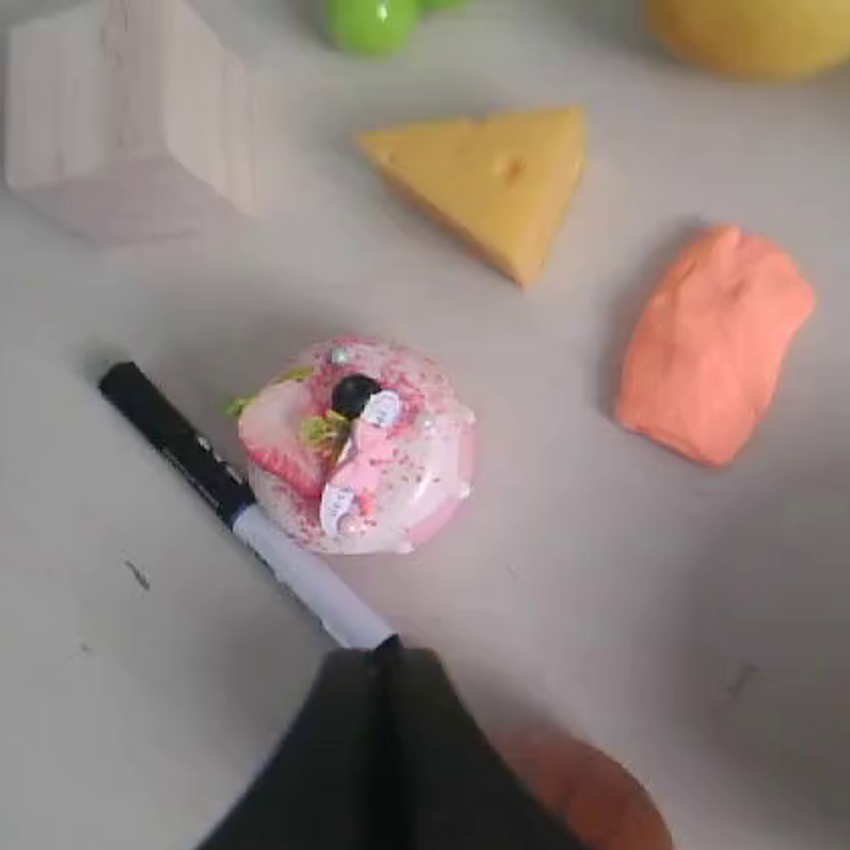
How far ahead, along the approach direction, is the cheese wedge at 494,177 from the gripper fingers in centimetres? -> ~21.9 cm
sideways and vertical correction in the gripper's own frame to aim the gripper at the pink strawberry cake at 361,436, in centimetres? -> left: 0.3 cm / down: 2.4 cm
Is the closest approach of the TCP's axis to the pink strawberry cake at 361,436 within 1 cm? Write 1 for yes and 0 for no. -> 0
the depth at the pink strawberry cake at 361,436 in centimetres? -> ~28.7 cm
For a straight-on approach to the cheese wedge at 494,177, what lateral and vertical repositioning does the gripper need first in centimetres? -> right: 3.8 cm / up: 4.3 cm
